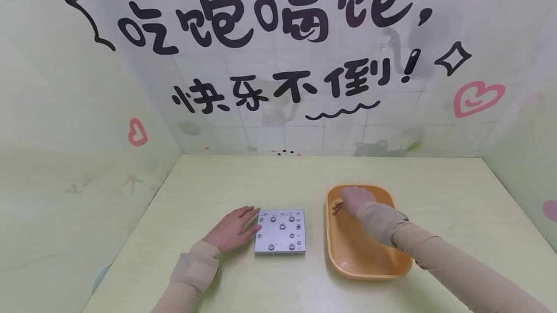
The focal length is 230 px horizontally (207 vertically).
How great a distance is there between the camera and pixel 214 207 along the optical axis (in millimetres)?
672

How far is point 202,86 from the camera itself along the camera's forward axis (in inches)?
24.07

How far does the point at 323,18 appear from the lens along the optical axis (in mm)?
461

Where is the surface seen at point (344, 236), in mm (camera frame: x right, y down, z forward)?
(162, 217, 566)

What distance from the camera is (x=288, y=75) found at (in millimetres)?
566

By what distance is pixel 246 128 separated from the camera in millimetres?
727

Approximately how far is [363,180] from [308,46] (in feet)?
1.399

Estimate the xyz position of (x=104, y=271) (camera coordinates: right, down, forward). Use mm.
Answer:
(-394, 289, 558)

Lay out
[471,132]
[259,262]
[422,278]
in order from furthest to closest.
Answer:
[471,132] > [259,262] > [422,278]

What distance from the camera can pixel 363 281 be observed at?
18.94 inches

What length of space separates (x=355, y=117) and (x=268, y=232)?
413mm

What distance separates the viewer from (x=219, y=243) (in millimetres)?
491

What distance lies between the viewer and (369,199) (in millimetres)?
484

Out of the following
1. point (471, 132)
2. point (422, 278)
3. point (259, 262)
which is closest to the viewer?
point (422, 278)

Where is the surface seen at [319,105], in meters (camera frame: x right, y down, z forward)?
(0.112, -0.152, 0.627)

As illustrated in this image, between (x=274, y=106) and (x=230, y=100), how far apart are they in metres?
0.119

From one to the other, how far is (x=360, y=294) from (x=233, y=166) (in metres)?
0.528

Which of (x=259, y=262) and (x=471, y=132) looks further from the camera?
(x=471, y=132)

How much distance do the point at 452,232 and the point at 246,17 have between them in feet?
2.316

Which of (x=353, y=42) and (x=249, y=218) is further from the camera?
(x=249, y=218)

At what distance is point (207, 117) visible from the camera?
69.8 centimetres

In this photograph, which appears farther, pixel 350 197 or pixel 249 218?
pixel 249 218

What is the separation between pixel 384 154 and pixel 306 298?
51.1 centimetres
